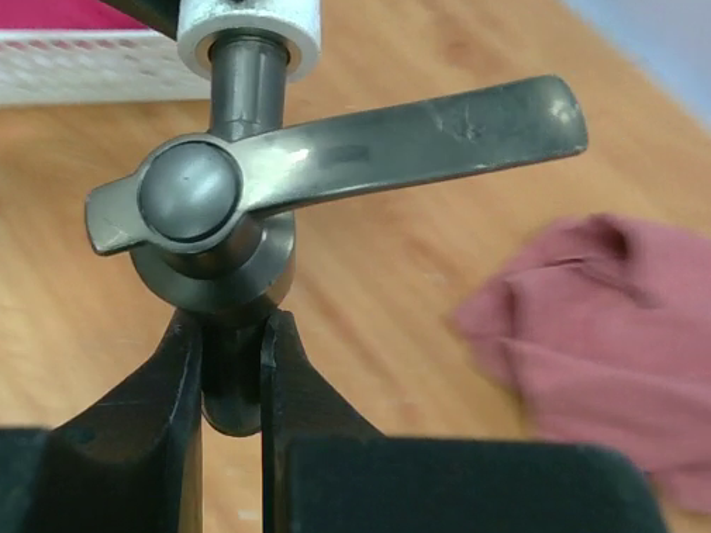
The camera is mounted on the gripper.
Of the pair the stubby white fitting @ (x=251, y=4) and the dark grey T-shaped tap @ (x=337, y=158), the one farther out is the stubby white fitting.
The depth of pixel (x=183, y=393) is 9 cm.
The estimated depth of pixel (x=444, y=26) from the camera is 60 cm.
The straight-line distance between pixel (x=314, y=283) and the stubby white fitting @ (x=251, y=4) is 31 cm.
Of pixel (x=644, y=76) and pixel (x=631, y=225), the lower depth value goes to pixel (x=631, y=225).
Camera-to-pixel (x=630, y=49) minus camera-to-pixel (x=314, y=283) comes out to 22 cm.
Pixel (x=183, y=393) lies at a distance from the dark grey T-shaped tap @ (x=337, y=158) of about 5 cm.
